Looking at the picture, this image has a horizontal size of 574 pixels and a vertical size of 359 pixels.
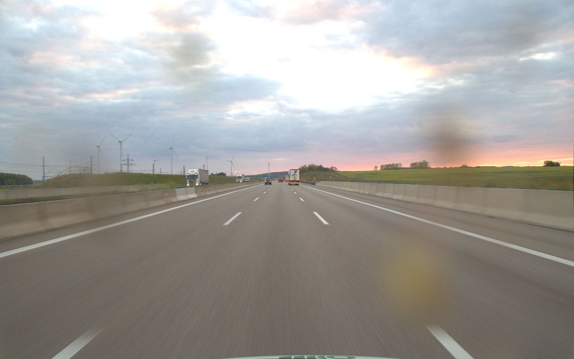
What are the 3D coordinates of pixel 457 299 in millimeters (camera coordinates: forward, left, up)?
(6247, -2145, -1520)

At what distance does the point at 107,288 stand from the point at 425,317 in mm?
4385

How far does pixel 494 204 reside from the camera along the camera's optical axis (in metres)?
20.6

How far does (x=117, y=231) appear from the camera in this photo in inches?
573

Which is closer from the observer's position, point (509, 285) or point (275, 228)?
point (509, 285)

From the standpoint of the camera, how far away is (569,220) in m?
15.1

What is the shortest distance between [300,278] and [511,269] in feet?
12.5

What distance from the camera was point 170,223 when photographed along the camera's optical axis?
17324 mm

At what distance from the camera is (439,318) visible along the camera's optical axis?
551 centimetres

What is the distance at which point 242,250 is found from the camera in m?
10.7

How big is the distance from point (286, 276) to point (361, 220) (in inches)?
440

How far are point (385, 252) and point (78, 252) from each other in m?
6.60

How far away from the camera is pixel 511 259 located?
31.1ft

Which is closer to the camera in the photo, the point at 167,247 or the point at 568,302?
the point at 568,302

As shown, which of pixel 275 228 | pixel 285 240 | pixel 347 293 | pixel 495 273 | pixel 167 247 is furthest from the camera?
pixel 275 228

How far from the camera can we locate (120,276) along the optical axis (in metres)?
7.80

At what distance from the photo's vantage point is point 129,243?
11.8 m

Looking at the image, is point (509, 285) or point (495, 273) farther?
point (495, 273)

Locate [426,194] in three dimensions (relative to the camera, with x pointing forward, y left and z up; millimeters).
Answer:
(30315, -8452, -1045)

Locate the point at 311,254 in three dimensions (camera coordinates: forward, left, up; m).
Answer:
(10.11, -0.40, -1.55)

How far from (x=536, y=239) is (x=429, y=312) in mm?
8341

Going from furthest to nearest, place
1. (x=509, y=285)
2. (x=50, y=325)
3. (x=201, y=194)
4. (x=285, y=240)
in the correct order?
(x=201, y=194), (x=285, y=240), (x=509, y=285), (x=50, y=325)

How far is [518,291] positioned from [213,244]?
23.0 ft
